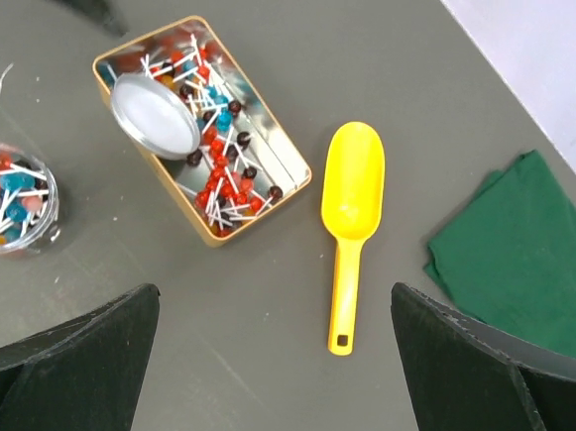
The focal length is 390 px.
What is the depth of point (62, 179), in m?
0.349
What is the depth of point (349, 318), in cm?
37.7
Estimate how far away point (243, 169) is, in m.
0.395
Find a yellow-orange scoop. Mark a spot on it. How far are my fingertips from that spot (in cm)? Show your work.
Where the fingertips would meet: pixel (274, 293), depth ≈ 14.9 cm
Yellow-orange scoop: pixel (356, 162), depth ≈ 38.7 cm
Ahead = object depth − fingertip depth = 38.7 − 14.9 = 23.8 cm
Right of the fingertips ≈ 7.5 cm
Down from the fingertips ≈ -9.8 cm
Total distance = √(ahead² + right² + down²) = √(23.8² + 7.5² + (-9.8)²) = 26.8 cm
